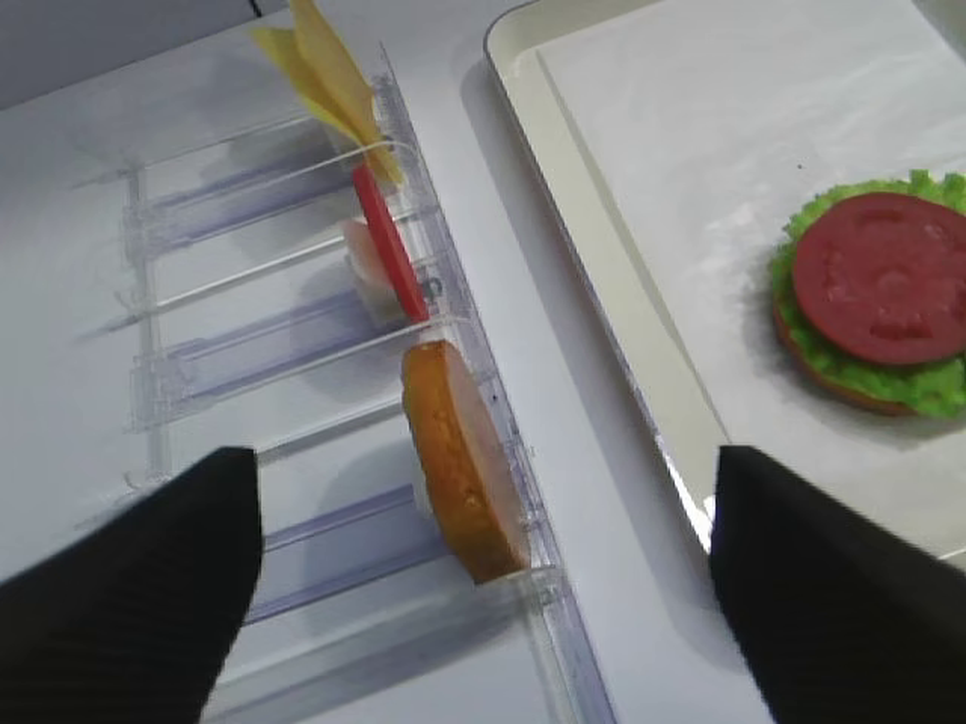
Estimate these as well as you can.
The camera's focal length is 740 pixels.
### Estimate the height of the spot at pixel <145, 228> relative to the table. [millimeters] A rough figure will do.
Its height is 0 millimeters.

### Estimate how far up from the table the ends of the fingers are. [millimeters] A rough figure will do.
The drop is 209 millimeters.

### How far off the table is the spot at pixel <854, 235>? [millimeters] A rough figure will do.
It's 33 millimeters up.

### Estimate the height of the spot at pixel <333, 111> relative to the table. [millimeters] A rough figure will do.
Its height is 67 millimeters.

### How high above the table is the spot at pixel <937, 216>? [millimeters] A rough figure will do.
It's 33 millimeters up.

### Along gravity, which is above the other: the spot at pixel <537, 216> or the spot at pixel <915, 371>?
The spot at pixel <915, 371> is higher.

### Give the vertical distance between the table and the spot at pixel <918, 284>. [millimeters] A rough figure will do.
Its height is 32 millimeters.

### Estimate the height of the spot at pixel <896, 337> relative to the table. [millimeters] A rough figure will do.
It's 31 millimeters up.

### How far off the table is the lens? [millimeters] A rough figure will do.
It's 328 millimeters up.

